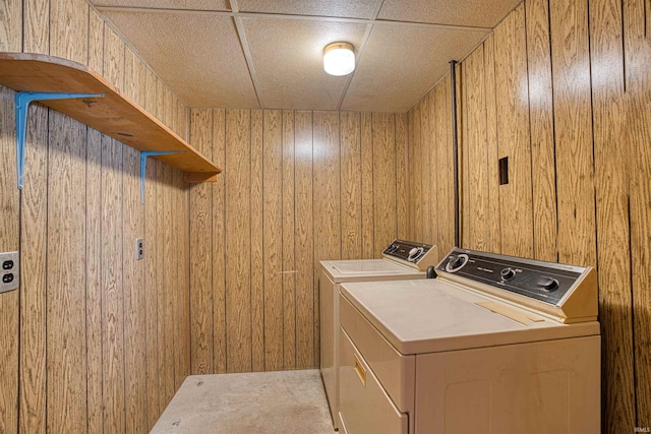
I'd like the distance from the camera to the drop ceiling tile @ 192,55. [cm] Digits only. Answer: 169.7
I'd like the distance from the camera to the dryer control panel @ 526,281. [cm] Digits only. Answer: 116.2
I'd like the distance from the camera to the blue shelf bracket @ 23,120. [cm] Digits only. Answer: 103.5
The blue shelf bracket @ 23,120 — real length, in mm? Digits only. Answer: 300
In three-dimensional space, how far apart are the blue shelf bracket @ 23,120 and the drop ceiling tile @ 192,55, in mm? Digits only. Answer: 863
